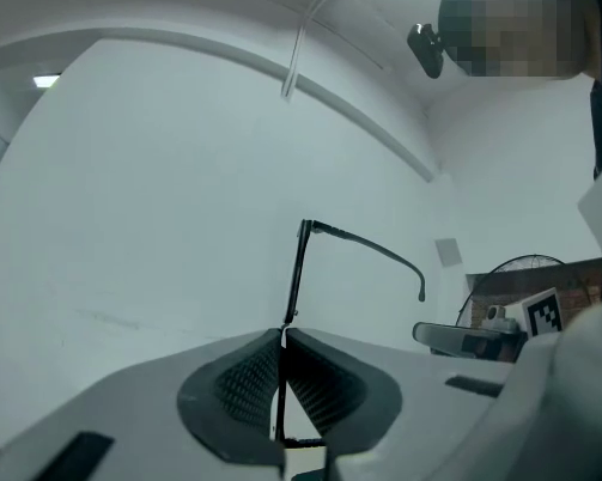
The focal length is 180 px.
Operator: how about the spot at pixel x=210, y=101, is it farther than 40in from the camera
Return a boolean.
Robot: false
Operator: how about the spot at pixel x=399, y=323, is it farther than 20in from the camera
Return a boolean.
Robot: true
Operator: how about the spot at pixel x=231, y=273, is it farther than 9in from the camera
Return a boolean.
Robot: true
